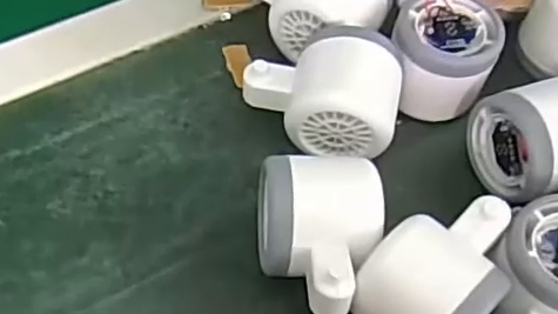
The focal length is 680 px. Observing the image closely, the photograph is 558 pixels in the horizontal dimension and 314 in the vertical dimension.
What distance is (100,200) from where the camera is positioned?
0.364 m

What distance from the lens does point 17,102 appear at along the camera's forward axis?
39.5 centimetres

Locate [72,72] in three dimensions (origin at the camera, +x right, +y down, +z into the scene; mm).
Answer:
(-126, -50, 411)

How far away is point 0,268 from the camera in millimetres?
333

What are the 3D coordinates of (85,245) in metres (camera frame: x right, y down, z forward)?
(-0.102, 0.046, 0.348)

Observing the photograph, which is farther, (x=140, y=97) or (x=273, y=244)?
(x=140, y=97)

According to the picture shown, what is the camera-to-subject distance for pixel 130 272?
1.119ft

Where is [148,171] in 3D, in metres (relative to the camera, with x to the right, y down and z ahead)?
(-0.074, 0.008, 0.378)

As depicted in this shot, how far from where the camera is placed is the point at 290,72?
37.8 cm

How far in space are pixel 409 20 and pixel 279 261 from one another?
16.1 cm

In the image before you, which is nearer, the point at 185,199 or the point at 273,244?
the point at 273,244

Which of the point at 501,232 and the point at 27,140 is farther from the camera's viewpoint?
the point at 27,140

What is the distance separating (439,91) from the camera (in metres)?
0.391

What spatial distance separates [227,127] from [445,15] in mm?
138

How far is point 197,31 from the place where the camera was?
0.438 metres

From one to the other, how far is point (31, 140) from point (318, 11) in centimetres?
17.7

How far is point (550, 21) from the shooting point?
417mm

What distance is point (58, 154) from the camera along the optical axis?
14.81 inches

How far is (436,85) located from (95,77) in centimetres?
19.9

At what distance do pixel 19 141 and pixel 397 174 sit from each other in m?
0.215

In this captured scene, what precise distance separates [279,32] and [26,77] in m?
0.152
